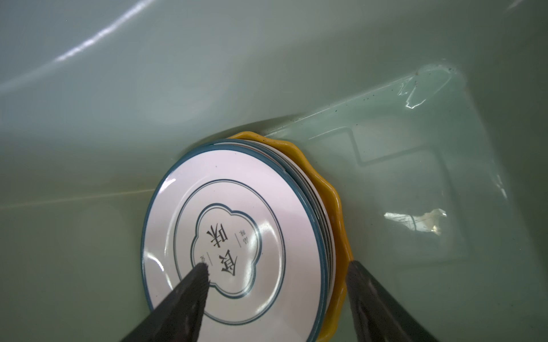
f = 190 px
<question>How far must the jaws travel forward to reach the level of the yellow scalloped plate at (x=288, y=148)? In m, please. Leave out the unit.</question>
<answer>0.093</answer>
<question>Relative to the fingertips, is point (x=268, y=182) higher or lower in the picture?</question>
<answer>higher</answer>
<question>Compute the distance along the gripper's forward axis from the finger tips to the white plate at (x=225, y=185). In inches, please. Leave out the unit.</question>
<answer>3.2</answer>
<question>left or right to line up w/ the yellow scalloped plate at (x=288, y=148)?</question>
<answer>right</answer>
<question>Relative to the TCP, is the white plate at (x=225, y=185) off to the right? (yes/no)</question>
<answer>no</answer>
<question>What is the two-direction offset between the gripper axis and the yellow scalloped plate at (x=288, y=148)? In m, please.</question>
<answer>0.012 to the right, then 0.023 up</answer>
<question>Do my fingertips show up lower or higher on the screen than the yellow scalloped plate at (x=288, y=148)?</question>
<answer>lower</answer>
